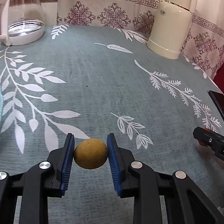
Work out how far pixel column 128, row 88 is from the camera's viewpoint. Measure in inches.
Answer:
11.1 in, roughly.
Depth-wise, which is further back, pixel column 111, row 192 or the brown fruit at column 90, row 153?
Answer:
Pixel column 111, row 192.
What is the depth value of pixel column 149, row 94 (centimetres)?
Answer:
Close to 28.3 cm.
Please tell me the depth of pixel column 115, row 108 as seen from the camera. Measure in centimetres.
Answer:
Around 23.9 cm.
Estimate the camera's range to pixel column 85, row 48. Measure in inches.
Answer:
Its depth is about 14.2 in.
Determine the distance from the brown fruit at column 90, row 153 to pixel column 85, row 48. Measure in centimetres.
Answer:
Roughly 33.0 cm.
